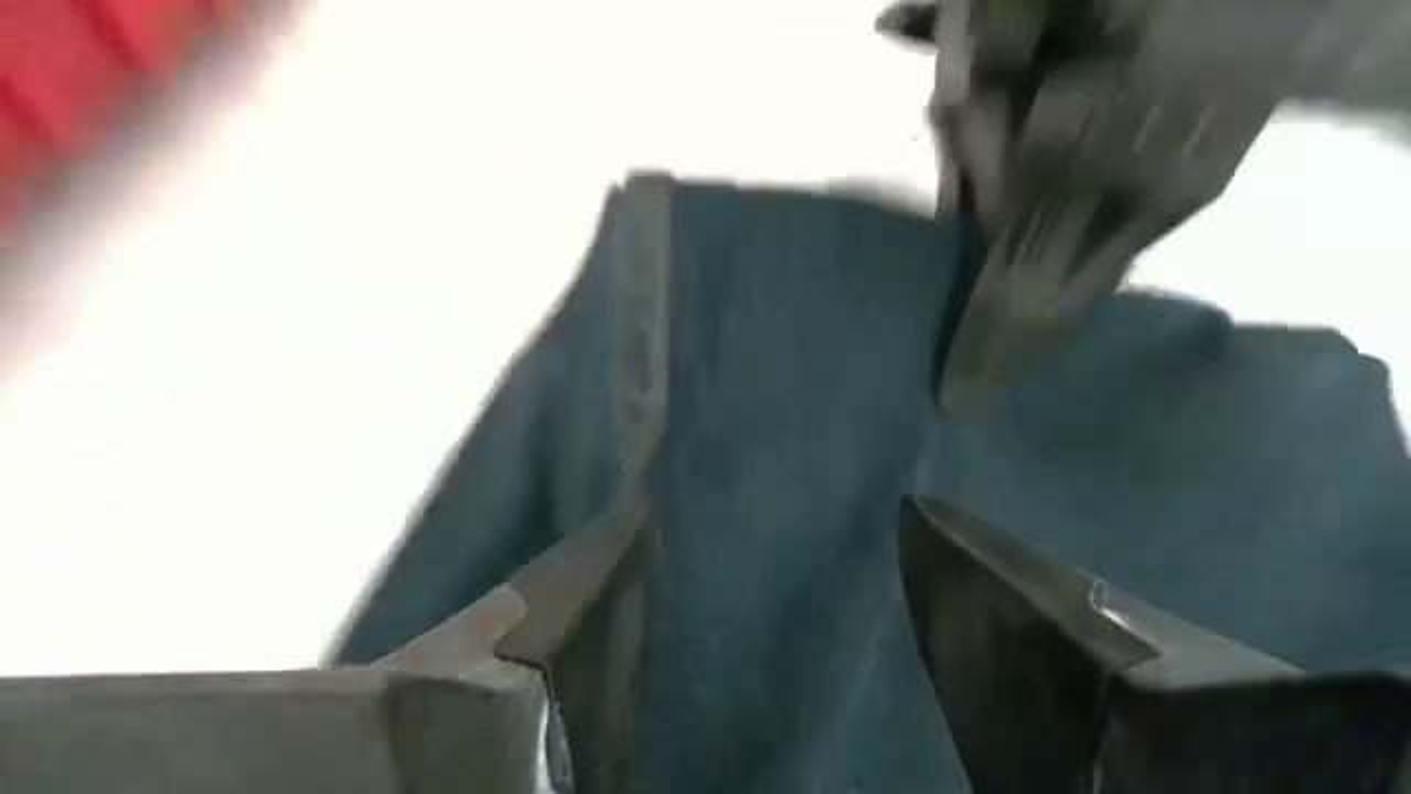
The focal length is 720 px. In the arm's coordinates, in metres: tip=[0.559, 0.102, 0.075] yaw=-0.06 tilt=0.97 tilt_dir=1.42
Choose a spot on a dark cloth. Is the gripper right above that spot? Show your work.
Dark cloth: at (1187, 459)
Spot straight below the gripper: (719, 656)
Offset right in the picture ≈ 0.134 m
Offset up in the picture ≈ 0.056 m
Picture right, in the arm's axes = (cos(yaw), sin(yaw)) = (cos(-0.06), sin(-0.06)) = (0.998, -0.060)
Picture up, in the arm's axes = (-sin(yaw), cos(yaw)) = (0.060, 0.998)
Move = offset right × picture right + offset up × picture up = 0.134 × (0.998, -0.060) + 0.056 × (0.060, 0.998) = (0.137, 0.048) m
Goal = tip + move = (0.559, 0.102) + (0.137, 0.048) = (0.696, 0.150) m
Length of the move = √(0.137² + 0.048²) = 0.145 m
Lined up (within 0.02 m)? 0.145 ≥ 0.02, so no
